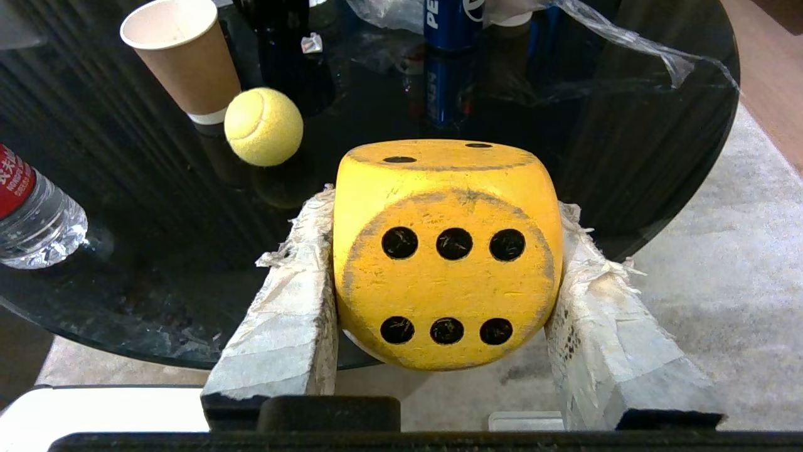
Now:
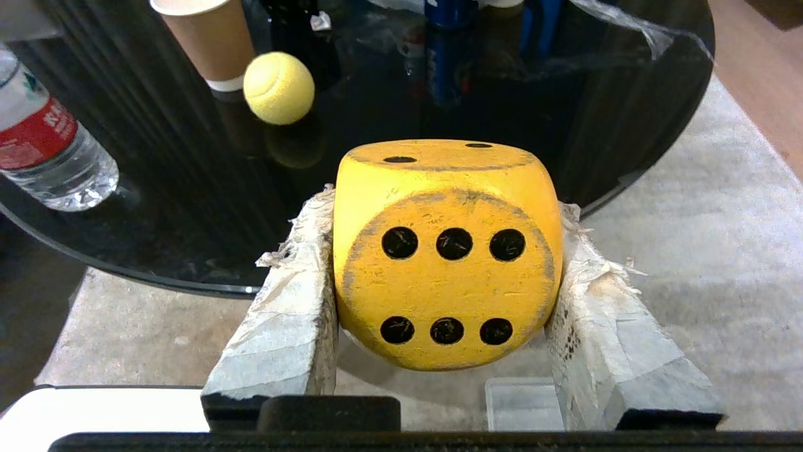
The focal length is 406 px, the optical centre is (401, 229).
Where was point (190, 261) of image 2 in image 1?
[164, 331]
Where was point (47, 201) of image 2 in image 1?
[9, 260]
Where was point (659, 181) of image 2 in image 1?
hidden
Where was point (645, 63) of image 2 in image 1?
[665, 90]
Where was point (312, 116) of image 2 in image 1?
[302, 152]
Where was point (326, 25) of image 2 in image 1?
[317, 47]
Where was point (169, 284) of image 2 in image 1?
[141, 358]
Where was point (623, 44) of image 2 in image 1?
[640, 70]
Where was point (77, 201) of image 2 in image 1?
[41, 258]
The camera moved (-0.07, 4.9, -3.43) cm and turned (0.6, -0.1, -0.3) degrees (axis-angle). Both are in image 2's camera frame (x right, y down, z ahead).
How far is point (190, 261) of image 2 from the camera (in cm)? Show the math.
In image 1: (164, 331)
Lens distortion: small
With the camera's turn undone = (164, 331) rotated by (-0.6, 0.1, 0.3) degrees = (164, 334)
Shift in y = 334 - 261 = 73 px
Pixels from centre = 334 - 229 = 105 px
Depth = (focal length * move down - pixels from centre * move ahead) / shift = (406 * 4.9 - 105 * (-3.43)) / 73 = (1989.4 - (-360.15)) / 73 = 2349.55 / 73 = 32.2 cm
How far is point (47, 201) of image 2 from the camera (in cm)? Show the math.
In image 1: (9, 260)
Lens distortion: small
With the camera's turn undone = (9, 260) rotated by (-0.6, 0.1, 0.3) degrees = (10, 262)
Shift in y = 262 - 201 = 61 px
Pixels from centre = 262 - 229 = 33 px
Depth = (focal length * move down - pixels from centre * move ahead) / shift = (406 * 4.9 - 33 * (-3.43)) / 61 = (1989.4 - (-113.19)) / 61 = 2102.59 / 61 = 34.5 cm
